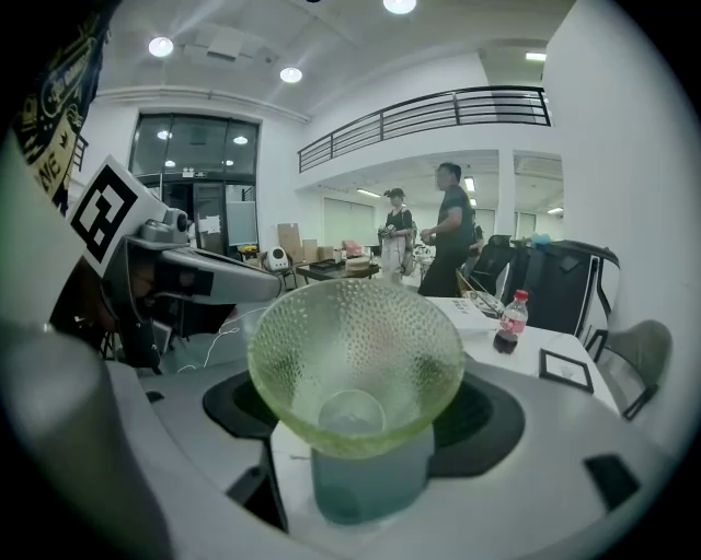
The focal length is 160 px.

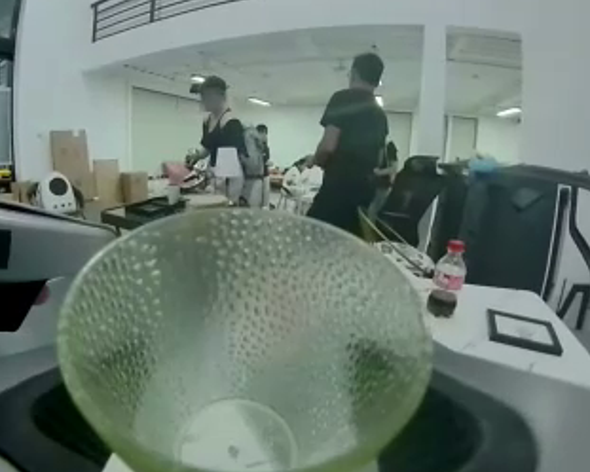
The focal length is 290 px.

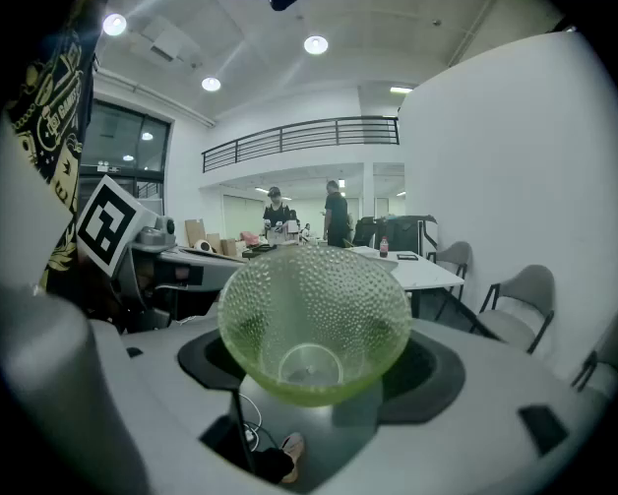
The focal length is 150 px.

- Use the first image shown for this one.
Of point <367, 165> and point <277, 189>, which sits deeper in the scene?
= point <277, 189>
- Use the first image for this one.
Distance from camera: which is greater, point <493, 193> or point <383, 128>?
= point <493, 193>
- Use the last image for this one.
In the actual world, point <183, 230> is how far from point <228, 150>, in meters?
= 3.05
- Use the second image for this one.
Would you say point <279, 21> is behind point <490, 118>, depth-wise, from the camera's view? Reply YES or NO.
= NO
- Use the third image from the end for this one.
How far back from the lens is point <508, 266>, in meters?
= 1.50
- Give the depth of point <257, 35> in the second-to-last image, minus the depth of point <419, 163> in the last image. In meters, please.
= 0.78
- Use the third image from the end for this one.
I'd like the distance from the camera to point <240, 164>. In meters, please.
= 3.81
